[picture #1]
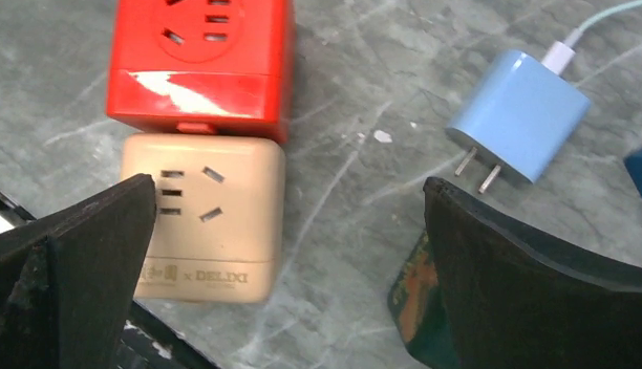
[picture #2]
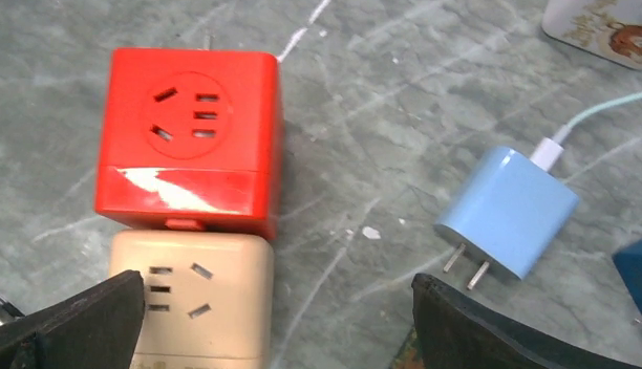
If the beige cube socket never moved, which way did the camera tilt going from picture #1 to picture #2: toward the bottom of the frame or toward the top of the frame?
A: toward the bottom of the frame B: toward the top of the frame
B: toward the top of the frame

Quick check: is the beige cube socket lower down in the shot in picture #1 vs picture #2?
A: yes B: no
B: no

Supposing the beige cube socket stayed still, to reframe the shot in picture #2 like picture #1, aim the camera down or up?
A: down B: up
A: down

